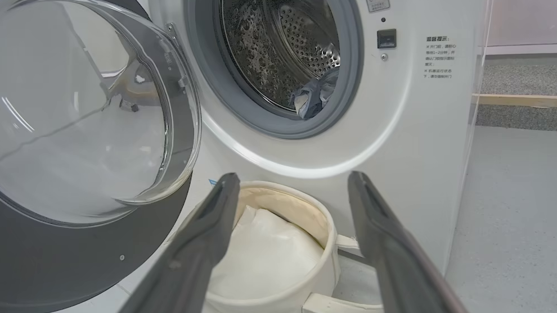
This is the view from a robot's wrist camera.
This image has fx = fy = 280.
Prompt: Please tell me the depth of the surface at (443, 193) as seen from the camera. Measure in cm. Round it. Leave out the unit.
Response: 39

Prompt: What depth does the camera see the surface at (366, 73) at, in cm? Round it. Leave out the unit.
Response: 37

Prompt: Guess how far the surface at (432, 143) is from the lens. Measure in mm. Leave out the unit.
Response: 357

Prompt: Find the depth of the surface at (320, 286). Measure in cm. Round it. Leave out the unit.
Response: 41

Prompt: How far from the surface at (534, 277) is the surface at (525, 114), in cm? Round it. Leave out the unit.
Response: 57

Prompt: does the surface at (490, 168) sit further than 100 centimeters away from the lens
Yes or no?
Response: No.

